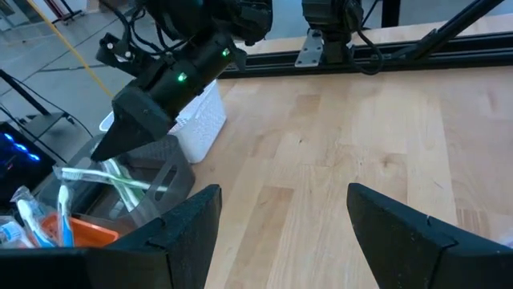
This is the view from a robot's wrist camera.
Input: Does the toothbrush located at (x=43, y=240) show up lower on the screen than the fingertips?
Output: yes
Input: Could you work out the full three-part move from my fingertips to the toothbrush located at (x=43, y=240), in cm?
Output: 29.1 cm to the left / 17.3 cm down / 17.5 cm forward
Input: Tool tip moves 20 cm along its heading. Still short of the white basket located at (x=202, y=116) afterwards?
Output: yes
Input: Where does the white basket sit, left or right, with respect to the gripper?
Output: left
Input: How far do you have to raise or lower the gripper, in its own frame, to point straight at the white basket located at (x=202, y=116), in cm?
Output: 4.4 cm down
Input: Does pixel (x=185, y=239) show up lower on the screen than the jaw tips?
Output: yes
